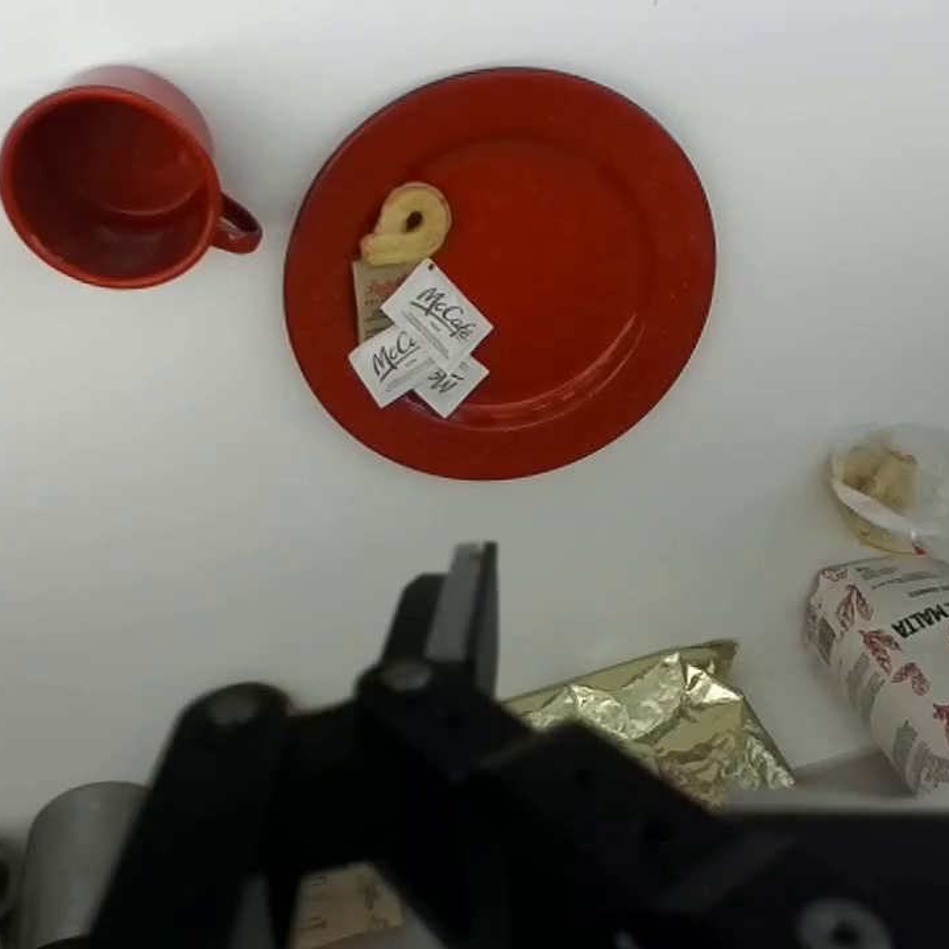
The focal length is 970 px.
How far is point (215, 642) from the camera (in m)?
0.67
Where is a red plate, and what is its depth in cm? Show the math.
Location: (588, 265)
Endpoints: (284, 274), (715, 274)
Size in the image = 715 - 284 = 431 px
True size ≈ 24.9 cm
Depth = focal length × true size / size in the image = 970 × 24.9 / 431 = 56.0 cm
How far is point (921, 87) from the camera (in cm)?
56.2
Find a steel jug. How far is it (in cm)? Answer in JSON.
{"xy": [81, 845], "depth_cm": 68.9}
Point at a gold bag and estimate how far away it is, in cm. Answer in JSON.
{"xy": [654, 726], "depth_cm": 74.8}
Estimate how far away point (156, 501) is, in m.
0.60
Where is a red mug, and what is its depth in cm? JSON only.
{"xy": [115, 186], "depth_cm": 48.3}
